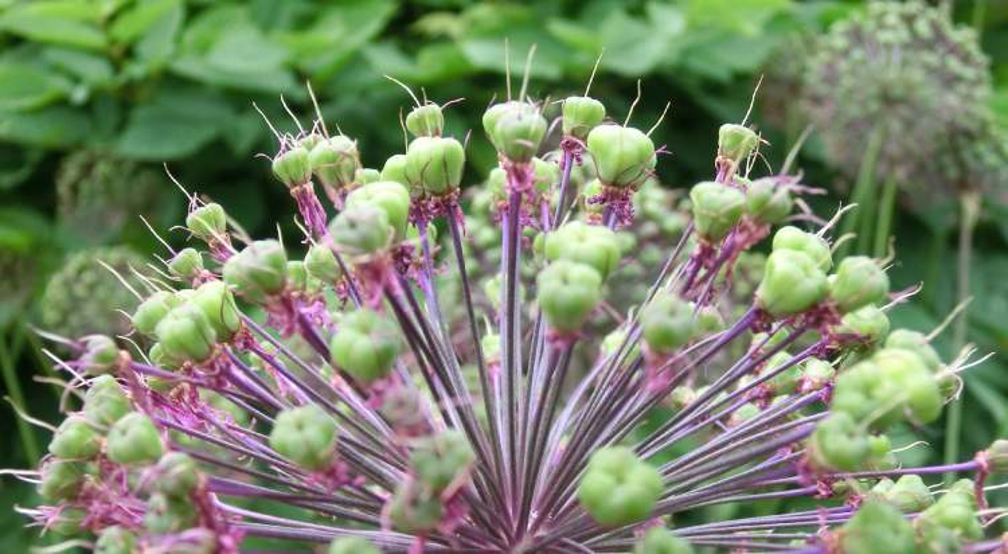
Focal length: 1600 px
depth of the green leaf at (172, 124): 639 mm
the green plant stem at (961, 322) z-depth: 612 mm
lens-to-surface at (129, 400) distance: 388 mm
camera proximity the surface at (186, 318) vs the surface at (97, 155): The surface at (186, 318)
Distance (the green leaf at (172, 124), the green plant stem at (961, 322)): 317 mm
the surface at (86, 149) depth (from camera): 655 mm
